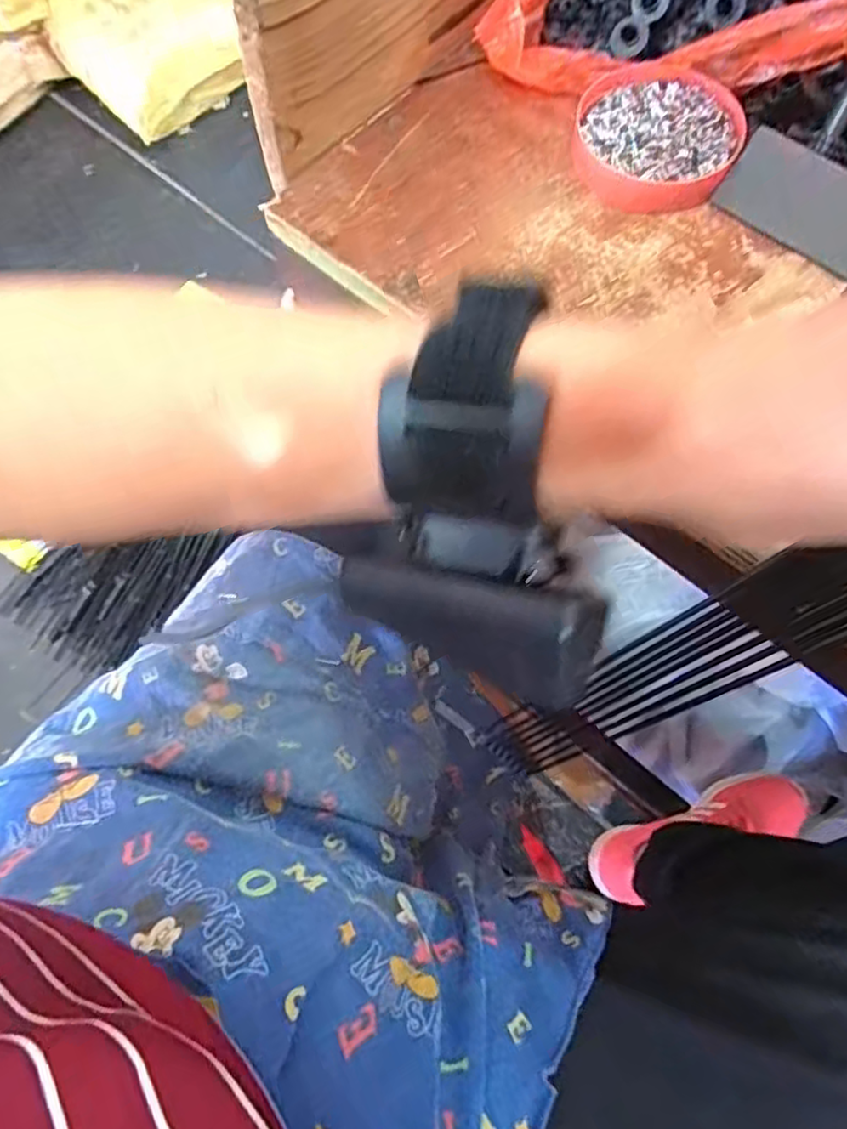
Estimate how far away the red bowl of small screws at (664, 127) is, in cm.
33.7
